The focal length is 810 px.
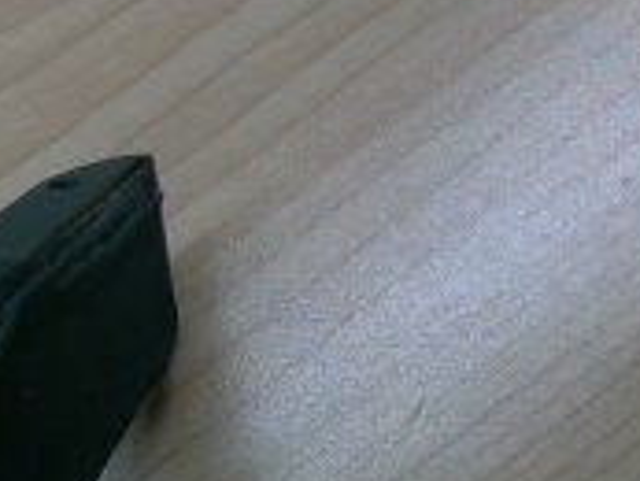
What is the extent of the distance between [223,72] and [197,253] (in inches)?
1.11

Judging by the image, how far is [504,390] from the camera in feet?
0.32

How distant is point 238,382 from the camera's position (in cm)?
10.5

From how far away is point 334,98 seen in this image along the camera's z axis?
0.12 meters

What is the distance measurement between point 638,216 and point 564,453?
0.03 meters

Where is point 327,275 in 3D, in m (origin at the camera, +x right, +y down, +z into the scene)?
(0.001, 0.005, 0.108)

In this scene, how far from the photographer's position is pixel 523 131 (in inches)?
4.35

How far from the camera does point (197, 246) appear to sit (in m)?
0.11

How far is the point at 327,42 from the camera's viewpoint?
12.0 cm

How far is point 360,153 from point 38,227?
48 millimetres

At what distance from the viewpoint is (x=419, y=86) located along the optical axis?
115mm

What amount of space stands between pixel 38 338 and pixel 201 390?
35 mm

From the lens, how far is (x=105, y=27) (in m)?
0.13

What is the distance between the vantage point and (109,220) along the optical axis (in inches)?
3.31

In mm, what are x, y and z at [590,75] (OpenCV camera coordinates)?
(39, -24, 112)

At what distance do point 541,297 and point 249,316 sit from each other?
0.124 feet

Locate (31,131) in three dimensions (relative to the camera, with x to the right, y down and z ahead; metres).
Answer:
(-0.040, -0.016, 0.122)

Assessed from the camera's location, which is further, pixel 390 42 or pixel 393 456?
pixel 390 42

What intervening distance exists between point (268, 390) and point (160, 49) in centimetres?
5.4
